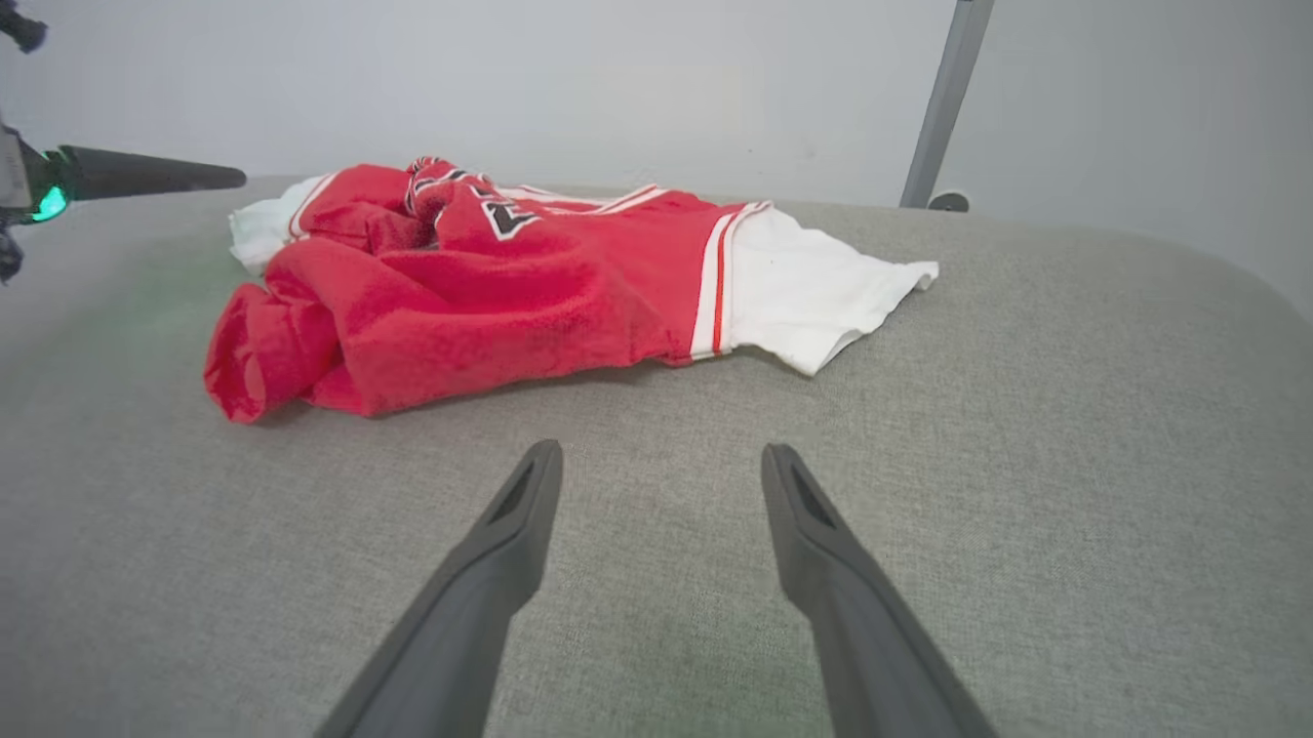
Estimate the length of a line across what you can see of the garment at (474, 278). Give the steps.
Physical span: about 34.7 cm
Endpoints: (230, 301), (849, 245)
Span in pixels = sqrt((849 - 230)^2 + (301 - 245)^2) = 622 px
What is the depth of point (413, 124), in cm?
59.6
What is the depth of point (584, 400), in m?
0.242
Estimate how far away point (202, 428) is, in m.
0.249
